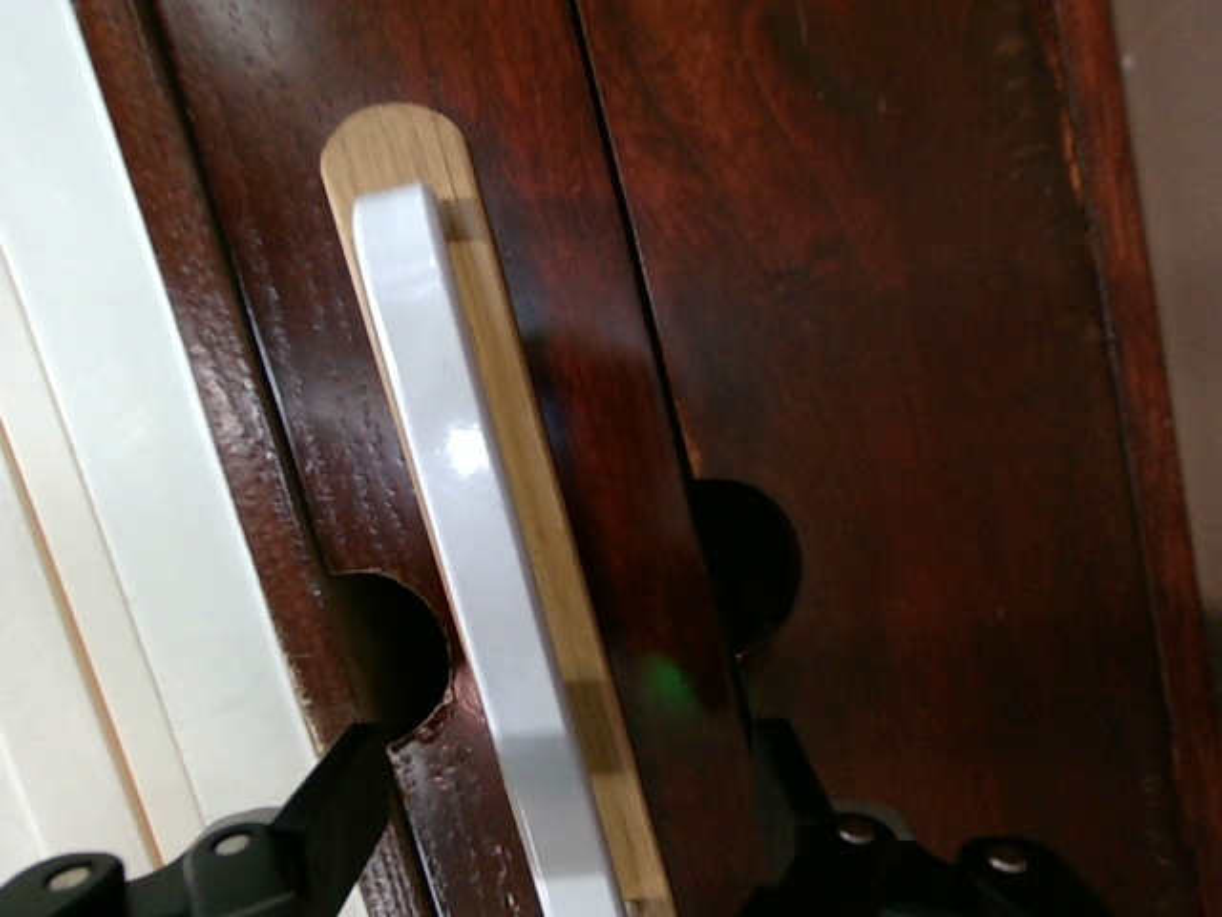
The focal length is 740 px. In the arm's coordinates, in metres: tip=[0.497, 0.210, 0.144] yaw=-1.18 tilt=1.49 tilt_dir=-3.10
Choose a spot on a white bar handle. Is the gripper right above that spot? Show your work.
White bar handle: pixel (480, 554)
Where the gripper would land: (703, 667)
Offset right in the image ≈ -0.031 m
Offset up in the image ≈ 0.042 m
Image right, in the arm's axes = (cos(yaw), sin(yaw)) = (cos(-1.18), sin(-1.18)) = (0.381, -0.925)
Image up, in the arm's axes = (-sin(yaw), cos(yaw)) = (0.925, 0.381)
Move = offset right × image right + offset up × image up = -0.031 × (0.381, -0.925) + 0.042 × (0.925, 0.381) = (0.027, 0.045) m
Target = tip + move = (0.497, 0.210) + (0.027, 0.045) = (0.524, 0.255) m
Length of the move = √(0.027² + 0.045²) = 0.052 m
Lined up (within 0.02 m)? 0.052 ≥ 0.02, so no
